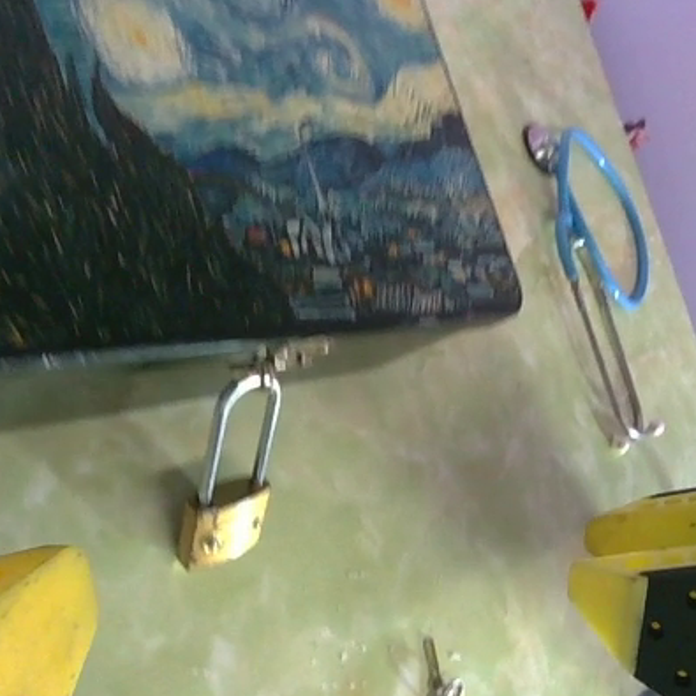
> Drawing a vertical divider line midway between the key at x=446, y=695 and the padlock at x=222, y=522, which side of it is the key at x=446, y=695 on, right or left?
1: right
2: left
1
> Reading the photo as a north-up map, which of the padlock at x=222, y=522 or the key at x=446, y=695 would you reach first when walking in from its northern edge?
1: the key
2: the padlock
2
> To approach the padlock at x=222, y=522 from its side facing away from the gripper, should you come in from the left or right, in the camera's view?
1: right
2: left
2
